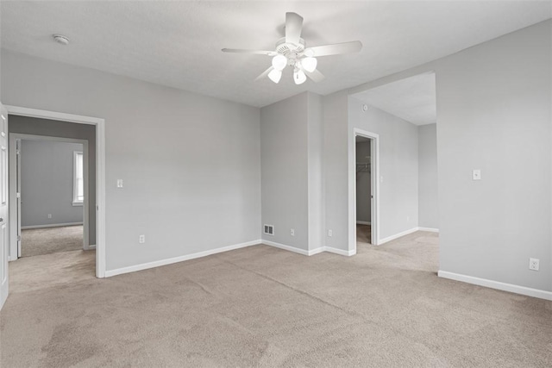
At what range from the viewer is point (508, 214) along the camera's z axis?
287 cm

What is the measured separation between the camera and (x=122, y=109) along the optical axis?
3.72m

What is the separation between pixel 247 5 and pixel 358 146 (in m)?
6.87

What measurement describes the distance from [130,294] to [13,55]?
113 inches

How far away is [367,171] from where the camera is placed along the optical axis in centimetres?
823

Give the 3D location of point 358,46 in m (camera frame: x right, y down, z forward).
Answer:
(0.67, -1.11, 2.25)

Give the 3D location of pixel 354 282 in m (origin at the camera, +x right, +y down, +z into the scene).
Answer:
(0.92, 1.16, 3.27)

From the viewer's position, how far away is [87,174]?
16.4 ft

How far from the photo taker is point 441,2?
7.52 feet

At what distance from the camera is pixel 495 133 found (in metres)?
2.95

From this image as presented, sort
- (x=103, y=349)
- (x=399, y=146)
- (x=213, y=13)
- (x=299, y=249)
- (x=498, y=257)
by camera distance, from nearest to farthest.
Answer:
(x=103, y=349), (x=213, y=13), (x=498, y=257), (x=299, y=249), (x=399, y=146)

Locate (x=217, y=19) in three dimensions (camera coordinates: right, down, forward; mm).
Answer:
(-521, -1473, 2486)

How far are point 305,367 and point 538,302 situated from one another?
95.2 inches

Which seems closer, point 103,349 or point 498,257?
point 103,349

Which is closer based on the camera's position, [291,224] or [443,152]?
[443,152]

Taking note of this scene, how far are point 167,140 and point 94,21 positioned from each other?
183cm

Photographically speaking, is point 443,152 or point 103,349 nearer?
point 103,349

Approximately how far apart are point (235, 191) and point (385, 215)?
2.98 meters

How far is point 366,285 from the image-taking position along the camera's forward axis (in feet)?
10.4

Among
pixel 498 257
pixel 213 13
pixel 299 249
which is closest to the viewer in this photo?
pixel 213 13

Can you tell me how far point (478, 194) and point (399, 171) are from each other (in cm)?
300

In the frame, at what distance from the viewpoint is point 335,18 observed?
249 cm

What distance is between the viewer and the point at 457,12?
2.43 metres
